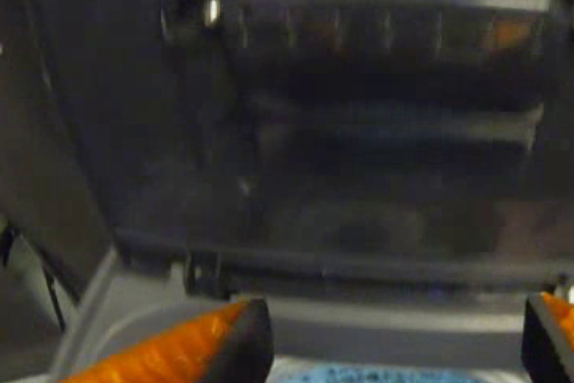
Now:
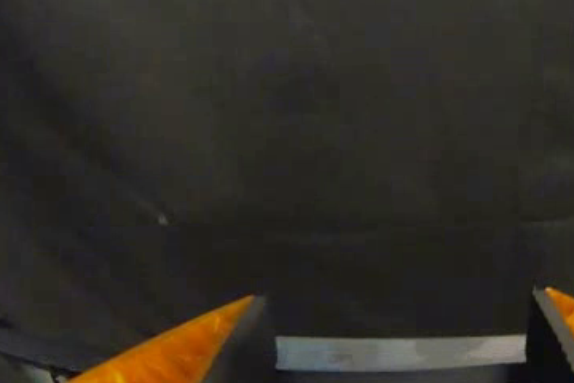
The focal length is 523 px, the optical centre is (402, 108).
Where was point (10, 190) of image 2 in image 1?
[18, 66]
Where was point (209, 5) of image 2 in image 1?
out of view
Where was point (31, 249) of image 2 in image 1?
[34, 131]
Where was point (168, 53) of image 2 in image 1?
out of view
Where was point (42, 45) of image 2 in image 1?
out of view
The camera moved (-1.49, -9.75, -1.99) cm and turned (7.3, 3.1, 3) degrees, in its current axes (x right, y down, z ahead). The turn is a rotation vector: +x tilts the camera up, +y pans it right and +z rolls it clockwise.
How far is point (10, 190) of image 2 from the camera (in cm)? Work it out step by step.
In image 1: (18, 66)
Lens distortion: too large to triangulate
Estimated depth: about 57.1 cm
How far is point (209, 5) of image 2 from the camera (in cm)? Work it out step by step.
In image 1: out of view, so can't triangulate
Estimated depth: about 50.6 cm
